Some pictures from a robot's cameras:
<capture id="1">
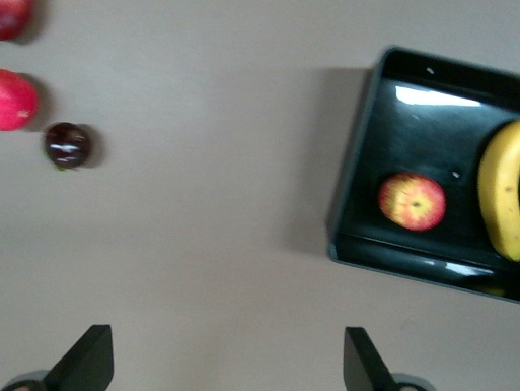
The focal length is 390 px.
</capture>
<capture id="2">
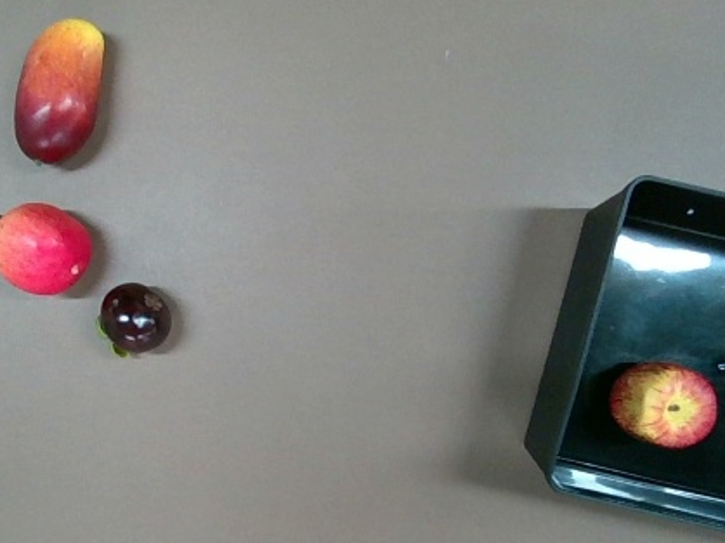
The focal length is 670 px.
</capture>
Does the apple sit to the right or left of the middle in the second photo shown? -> Right.
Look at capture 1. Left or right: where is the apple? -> Right.
